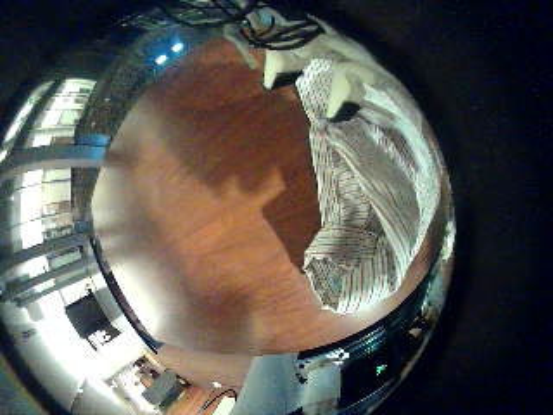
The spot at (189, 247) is 0.00 m above the table.
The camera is 0.14 m above the table.
